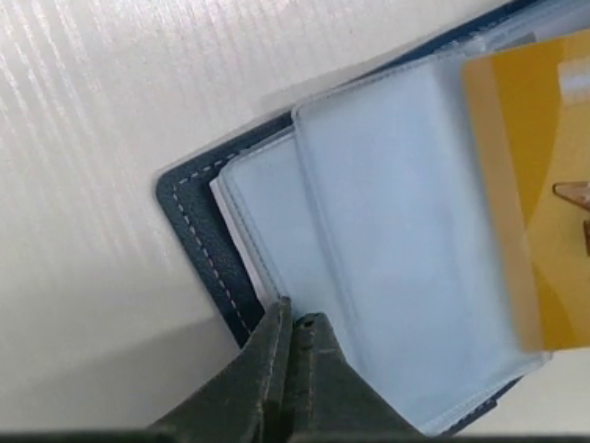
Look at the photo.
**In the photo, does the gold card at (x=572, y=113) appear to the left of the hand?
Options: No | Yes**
No

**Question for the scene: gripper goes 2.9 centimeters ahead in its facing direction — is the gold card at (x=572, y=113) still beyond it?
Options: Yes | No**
Yes

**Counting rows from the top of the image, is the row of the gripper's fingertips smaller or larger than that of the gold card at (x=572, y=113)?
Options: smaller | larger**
larger

